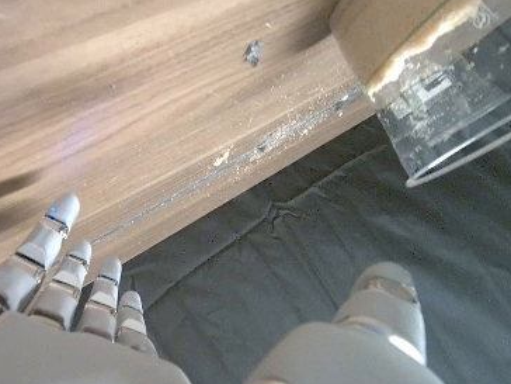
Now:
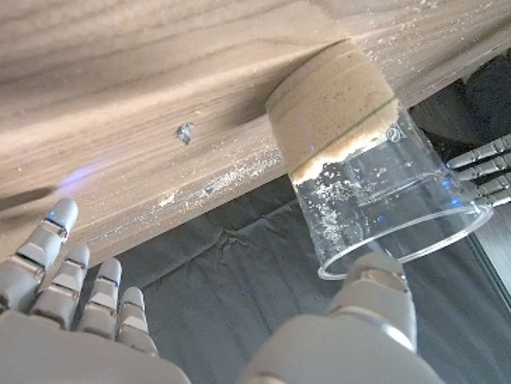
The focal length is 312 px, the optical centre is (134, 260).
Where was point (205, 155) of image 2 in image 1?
[265, 94]
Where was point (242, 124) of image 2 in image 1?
[303, 50]
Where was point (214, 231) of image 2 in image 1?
[262, 205]
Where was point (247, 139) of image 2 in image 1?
[305, 75]
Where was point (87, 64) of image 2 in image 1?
out of view
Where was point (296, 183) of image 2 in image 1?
[374, 92]
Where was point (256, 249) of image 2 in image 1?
[309, 219]
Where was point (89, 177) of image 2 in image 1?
[164, 109]
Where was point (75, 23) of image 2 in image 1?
out of view
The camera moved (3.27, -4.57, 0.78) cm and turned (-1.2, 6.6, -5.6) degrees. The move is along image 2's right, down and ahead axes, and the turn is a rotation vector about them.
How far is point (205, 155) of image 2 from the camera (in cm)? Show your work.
Same point in image 1: (265, 94)
Lens distortion: small, but non-square pixels can throw off triangulation
Estimated depth ≈ 27.9 cm
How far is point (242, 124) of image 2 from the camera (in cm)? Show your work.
Same point in image 1: (303, 50)
Lens distortion: small, but non-square pixels can throw off triangulation
Estimated depth ≈ 24.7 cm
